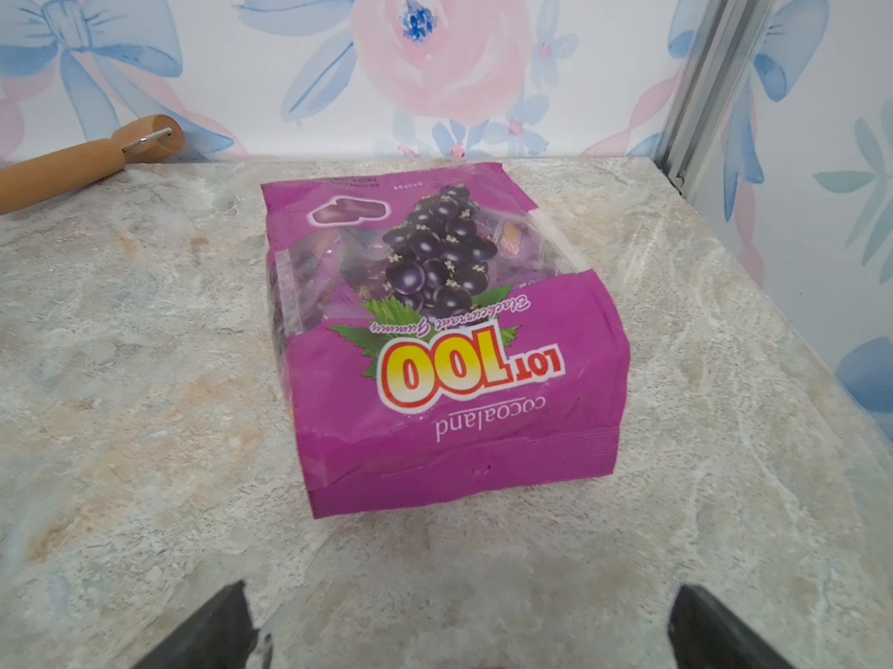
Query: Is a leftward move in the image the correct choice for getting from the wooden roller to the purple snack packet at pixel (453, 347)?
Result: No.
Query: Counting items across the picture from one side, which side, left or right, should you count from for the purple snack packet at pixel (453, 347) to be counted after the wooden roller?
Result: Left.
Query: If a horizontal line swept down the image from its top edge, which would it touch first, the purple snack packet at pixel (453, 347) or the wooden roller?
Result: The wooden roller.
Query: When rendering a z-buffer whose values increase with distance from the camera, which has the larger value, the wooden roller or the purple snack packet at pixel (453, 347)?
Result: The wooden roller.
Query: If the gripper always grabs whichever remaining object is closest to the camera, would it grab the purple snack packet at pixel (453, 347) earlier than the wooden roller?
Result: Yes.
